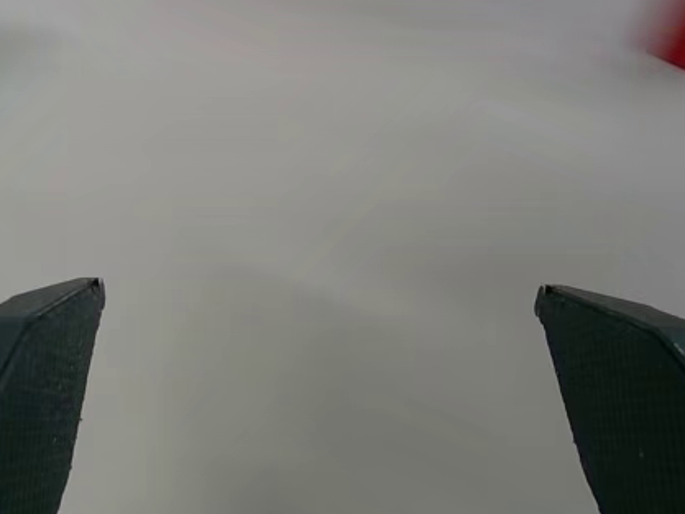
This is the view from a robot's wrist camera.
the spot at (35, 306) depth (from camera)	7.7 cm.
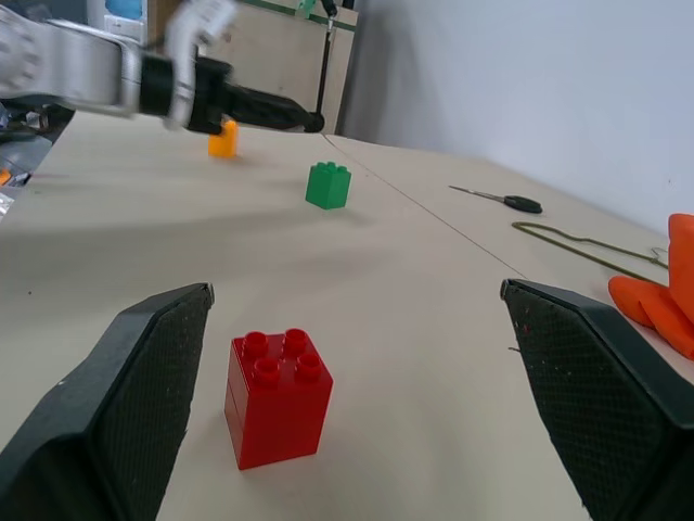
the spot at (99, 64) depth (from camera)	29.4 cm.
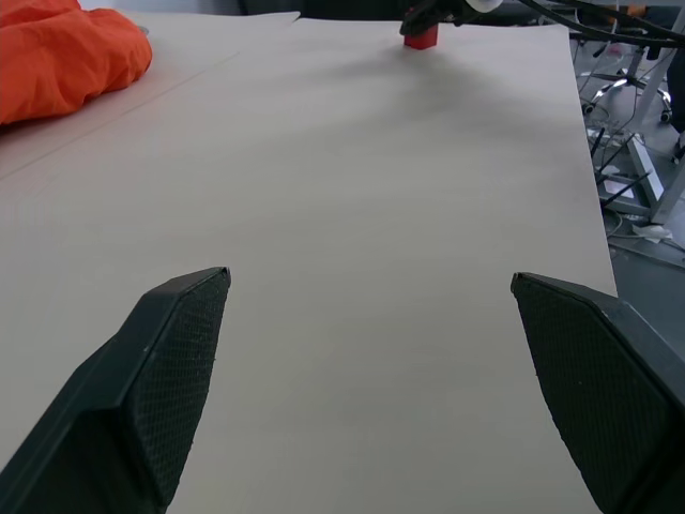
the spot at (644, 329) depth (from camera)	6.8 cm.
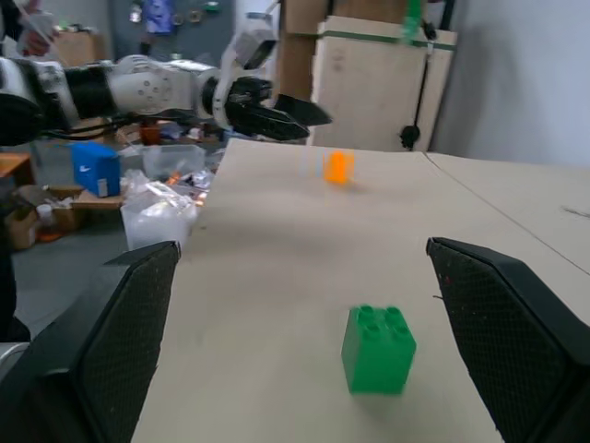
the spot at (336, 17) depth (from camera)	110.8 cm.
